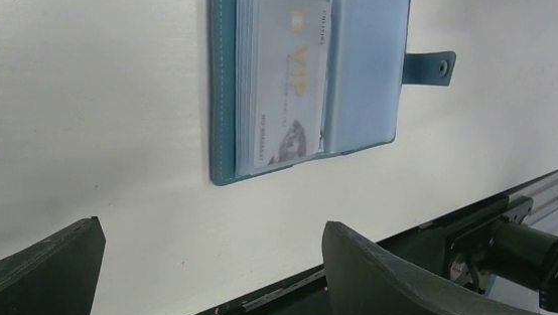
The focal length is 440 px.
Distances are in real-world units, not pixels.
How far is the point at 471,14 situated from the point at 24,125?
0.348 meters

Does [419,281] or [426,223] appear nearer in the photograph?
[419,281]

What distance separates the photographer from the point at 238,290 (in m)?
0.268

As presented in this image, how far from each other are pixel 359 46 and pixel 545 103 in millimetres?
367

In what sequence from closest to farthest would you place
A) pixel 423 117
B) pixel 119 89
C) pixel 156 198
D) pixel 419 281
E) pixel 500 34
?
pixel 419 281 < pixel 119 89 < pixel 156 198 < pixel 423 117 < pixel 500 34

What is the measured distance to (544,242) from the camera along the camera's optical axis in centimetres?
46.9

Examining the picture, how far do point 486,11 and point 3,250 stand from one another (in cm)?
39.7

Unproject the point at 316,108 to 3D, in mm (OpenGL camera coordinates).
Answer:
(21, 28, -259)

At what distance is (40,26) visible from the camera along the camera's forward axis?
0.159 m

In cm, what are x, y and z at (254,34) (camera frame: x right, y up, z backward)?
(-1.3, 5.9, -21.3)

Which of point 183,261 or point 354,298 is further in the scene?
point 183,261

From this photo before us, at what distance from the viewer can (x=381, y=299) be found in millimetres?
94

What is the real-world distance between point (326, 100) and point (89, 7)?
14.7 cm

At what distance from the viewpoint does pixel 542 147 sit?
1.869ft

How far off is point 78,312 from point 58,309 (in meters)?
0.014

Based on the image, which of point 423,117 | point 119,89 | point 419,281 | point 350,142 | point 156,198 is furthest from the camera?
point 423,117

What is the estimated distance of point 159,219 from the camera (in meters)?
0.216

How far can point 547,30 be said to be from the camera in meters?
0.489

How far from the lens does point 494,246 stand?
49.4cm

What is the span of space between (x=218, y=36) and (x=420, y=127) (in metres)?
0.214

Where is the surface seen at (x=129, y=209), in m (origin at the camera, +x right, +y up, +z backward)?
(-0.072, -0.025, -0.203)

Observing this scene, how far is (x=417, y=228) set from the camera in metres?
0.418

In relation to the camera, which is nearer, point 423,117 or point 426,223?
point 423,117
